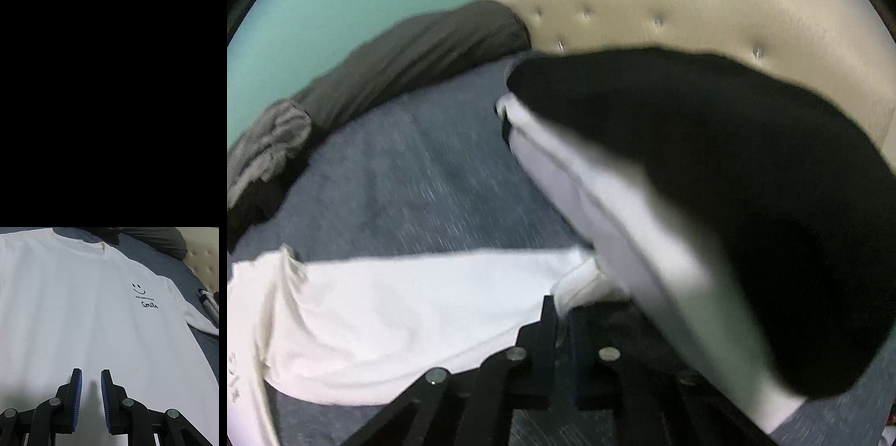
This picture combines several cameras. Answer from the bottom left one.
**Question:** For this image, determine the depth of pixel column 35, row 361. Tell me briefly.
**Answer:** Roughly 128 millimeters.

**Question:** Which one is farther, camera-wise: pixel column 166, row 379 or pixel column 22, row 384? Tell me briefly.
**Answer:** Pixel column 166, row 379 lies farther out.

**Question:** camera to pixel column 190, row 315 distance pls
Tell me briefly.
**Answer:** Pixel column 190, row 315 sits about 444 millimeters away.

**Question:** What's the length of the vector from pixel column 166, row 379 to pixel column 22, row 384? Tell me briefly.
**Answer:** About 196 millimeters, straight-line.

